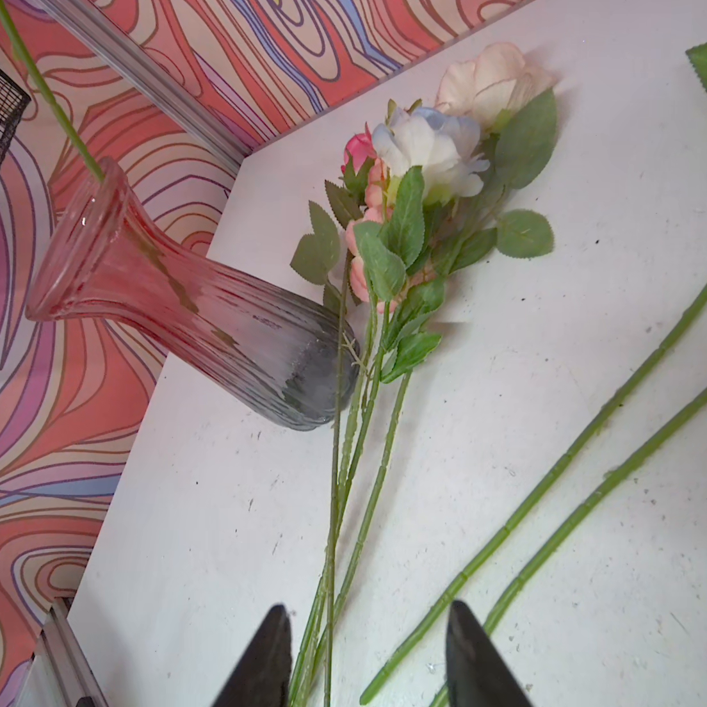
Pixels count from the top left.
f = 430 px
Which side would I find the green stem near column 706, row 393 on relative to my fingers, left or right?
Easy: right.
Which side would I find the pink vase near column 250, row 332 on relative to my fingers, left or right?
Easy: left.
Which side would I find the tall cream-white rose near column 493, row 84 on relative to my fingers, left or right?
Easy: right.
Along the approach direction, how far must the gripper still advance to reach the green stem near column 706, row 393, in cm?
11.4 centimetres more.
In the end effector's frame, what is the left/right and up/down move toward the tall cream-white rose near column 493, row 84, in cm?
You'd move 10.1 centimetres to the right and 12.7 centimetres up.
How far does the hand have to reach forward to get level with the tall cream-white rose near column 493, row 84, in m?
It's 0.303 metres.
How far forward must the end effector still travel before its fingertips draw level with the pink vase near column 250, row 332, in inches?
Approximately 8.6 inches.
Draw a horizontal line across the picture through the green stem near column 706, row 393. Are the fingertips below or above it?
In the picture, the fingertips are below the green stem near column 706, row 393.
